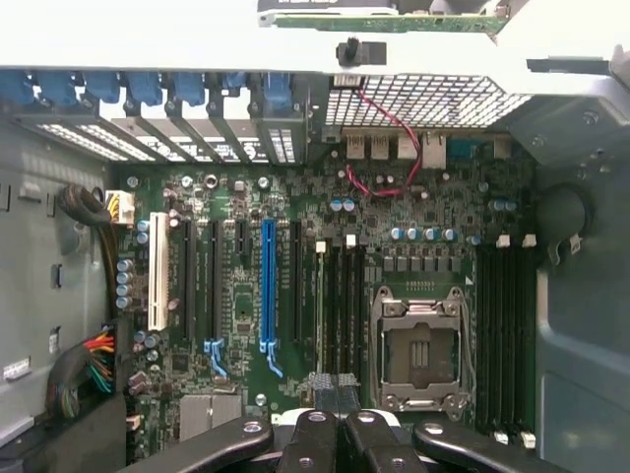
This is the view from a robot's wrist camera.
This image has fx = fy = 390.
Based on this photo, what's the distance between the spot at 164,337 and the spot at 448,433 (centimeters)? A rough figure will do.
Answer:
25 centimeters
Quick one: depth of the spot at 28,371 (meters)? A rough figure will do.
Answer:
0.21 meters
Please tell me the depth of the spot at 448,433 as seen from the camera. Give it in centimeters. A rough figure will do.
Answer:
9 centimeters
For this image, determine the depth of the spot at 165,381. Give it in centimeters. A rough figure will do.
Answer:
29 centimeters
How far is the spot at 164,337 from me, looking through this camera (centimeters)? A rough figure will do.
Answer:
30 centimeters
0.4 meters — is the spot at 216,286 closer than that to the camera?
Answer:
yes
